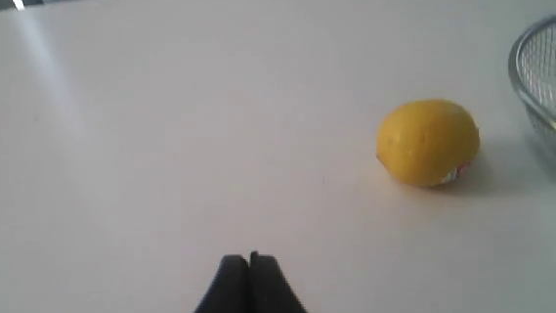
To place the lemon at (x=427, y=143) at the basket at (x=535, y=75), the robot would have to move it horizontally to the right in the image.
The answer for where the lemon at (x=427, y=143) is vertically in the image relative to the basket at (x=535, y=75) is down.
